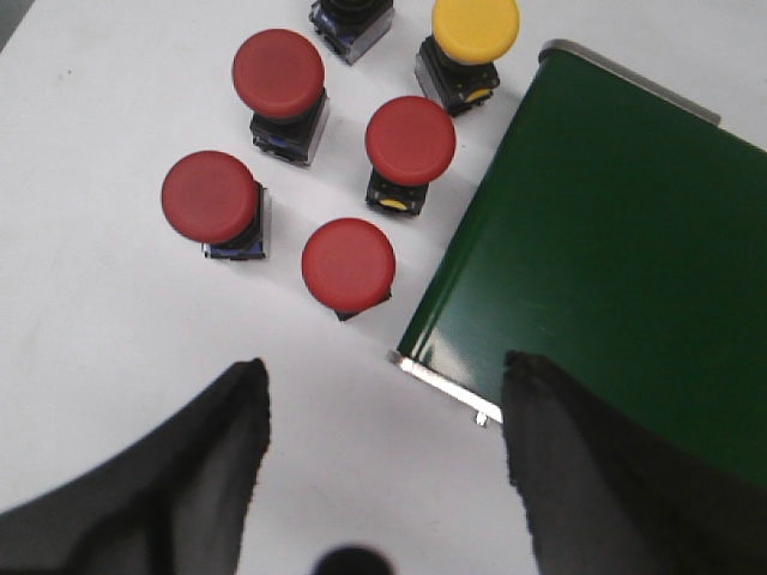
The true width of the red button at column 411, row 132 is 1.5 inches.
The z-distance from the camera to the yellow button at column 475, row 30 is 10.0 inches.
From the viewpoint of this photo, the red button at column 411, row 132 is 9.7 inches away.
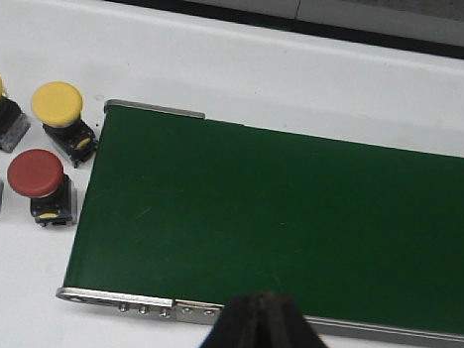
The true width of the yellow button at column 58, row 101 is 1.4 inches.
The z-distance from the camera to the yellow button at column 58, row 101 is 14.8 inches.
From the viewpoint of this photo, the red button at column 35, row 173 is 13.9 inches away.
